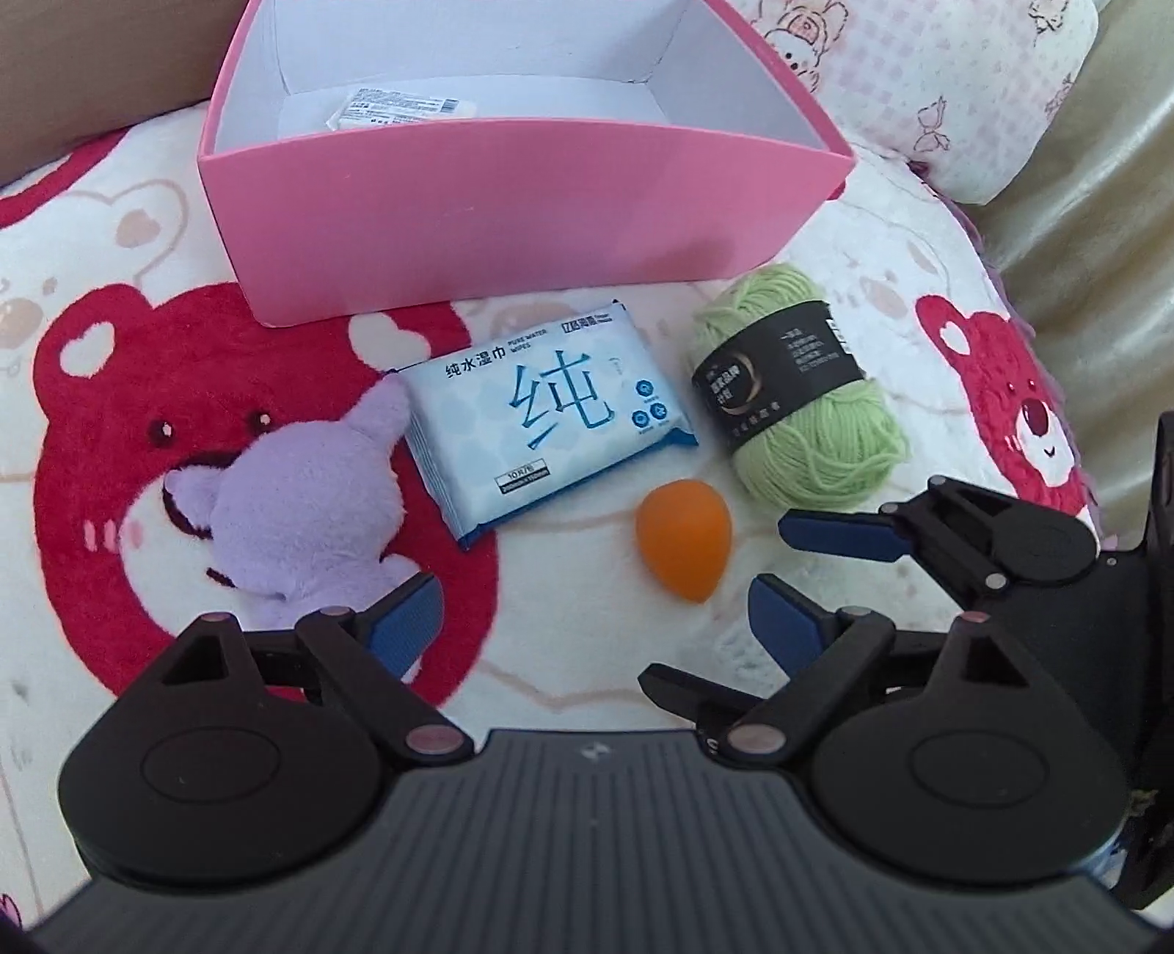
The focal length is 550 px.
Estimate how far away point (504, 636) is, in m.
0.208
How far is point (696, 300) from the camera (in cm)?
30.0
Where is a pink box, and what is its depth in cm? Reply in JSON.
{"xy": [637, 140], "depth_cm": 18.3}
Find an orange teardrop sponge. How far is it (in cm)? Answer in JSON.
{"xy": [682, 521], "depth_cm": 21.4}
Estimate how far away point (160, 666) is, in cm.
6.4
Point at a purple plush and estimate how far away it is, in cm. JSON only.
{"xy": [303, 514], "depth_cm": 16.9}
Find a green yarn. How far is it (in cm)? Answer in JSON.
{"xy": [825, 459], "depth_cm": 21.2}
